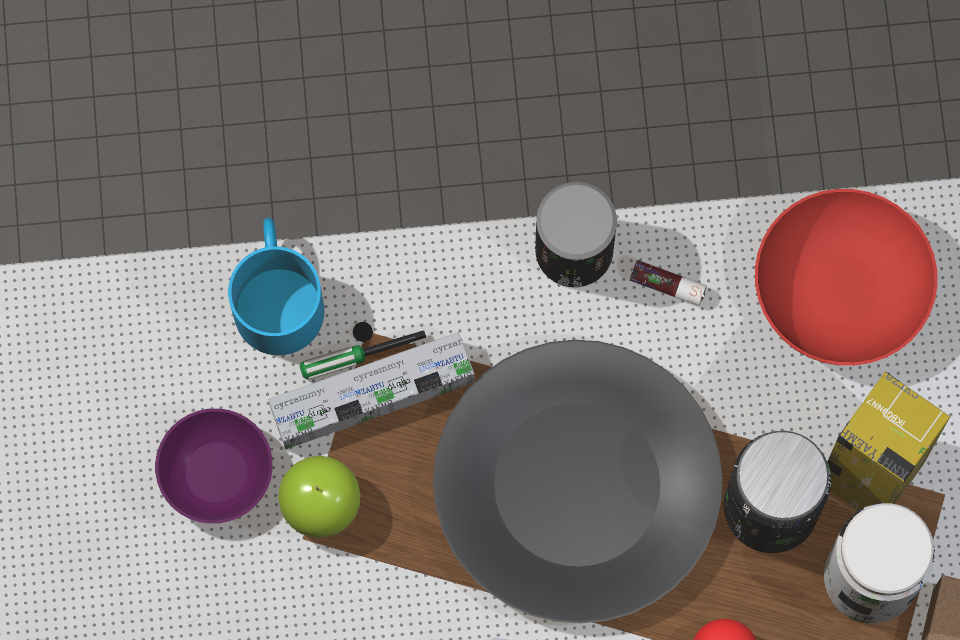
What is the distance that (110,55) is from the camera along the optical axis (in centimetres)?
433.9

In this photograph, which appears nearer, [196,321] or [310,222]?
[196,321]

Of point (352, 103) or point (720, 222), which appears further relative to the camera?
point (352, 103)

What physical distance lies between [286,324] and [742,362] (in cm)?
43.1

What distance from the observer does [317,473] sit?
10.843 feet

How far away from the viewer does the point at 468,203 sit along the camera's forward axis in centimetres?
429.2

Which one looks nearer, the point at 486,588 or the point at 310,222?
the point at 486,588

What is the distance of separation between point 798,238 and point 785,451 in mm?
272

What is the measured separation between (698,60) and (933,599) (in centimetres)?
118.2

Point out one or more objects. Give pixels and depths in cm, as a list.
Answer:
- battery (668, 283): 339.7 cm
- bowl (846, 277): 341.4 cm

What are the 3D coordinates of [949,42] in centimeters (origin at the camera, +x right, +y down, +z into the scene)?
(56.4, -33.3, 433.8)

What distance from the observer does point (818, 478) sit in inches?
126.71

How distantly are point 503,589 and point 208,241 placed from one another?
1.07 metres

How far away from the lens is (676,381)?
3.37 m

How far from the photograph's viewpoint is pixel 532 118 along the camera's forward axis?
14.165 feet

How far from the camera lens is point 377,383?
3.36 meters

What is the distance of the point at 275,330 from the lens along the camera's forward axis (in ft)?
11.17

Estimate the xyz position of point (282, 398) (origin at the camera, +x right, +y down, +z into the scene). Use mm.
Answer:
(-183, 73, 3353)
